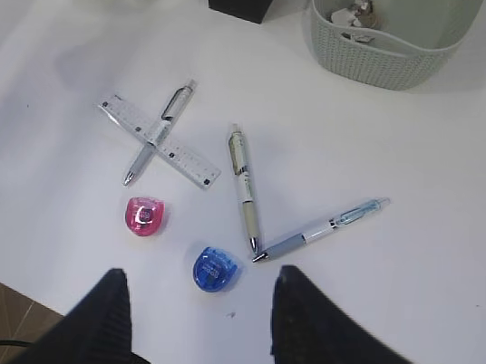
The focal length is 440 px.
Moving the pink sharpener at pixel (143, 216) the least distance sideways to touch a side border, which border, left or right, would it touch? Left
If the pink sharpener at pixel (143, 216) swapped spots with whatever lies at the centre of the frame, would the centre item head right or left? Left
